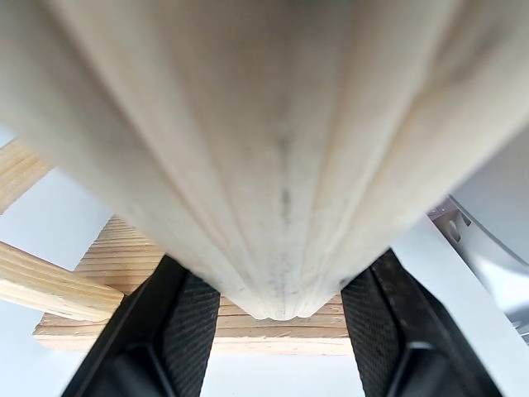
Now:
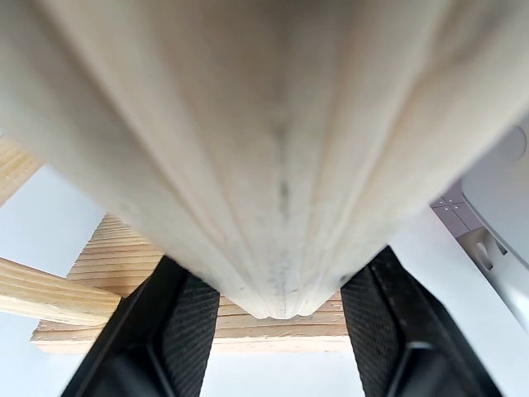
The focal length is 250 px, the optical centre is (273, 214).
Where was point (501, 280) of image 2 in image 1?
[467, 249]
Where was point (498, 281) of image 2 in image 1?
[465, 251]
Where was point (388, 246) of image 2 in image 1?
on the gripper
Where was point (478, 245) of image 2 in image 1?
[450, 222]
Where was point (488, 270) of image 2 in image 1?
[457, 241]
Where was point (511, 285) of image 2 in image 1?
[476, 253]
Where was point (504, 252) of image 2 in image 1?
[469, 223]
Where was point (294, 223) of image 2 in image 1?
moved
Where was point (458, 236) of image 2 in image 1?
[434, 220]
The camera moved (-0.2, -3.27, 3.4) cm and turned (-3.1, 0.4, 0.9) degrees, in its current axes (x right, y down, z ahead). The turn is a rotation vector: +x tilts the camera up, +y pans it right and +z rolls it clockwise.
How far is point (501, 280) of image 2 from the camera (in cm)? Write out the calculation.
In image 1: (467, 249)
Lens distortion: small
Corrected for the turn = (467, 249) rotated by (3.1, -0.4, -0.9) degrees = (464, 232)
Shift in y = 232 - 280 = -48 px
Pixels from centre = 232 - 214 = 18 px
Depth = (focal length × move down - pixels from centre × move ahead) / shift = (250 × (-3.27) - 18 × 3.4) / (-48) = (-817.5 - 61.2) / (-48) = -878.7 / (-48) = 18.3 cm
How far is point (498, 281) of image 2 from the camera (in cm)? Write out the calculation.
In image 1: (465, 251)
Lens distortion: small
Corrected for the turn = (465, 251) rotated by (3.1, -0.4, -0.9) degrees = (462, 234)
Shift in y = 234 - 281 = -47 px
Pixels from centre = 234 - 214 = 20 px
Depth = (focal length × move down - pixels from centre × move ahead) / shift = (250 × (-3.27) - 20 × 3.4) / (-47) = (-817.5 - 68) / (-47) = -885.5 / (-47) = 18.8 cm
